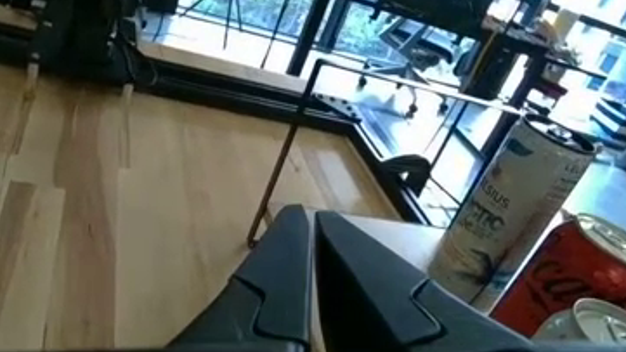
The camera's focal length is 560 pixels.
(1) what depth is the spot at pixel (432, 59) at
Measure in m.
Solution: approximately 3.78 m
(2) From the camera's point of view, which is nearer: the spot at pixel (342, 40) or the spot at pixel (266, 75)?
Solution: the spot at pixel (266, 75)
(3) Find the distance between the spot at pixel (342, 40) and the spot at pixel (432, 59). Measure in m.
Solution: approximately 0.61 m
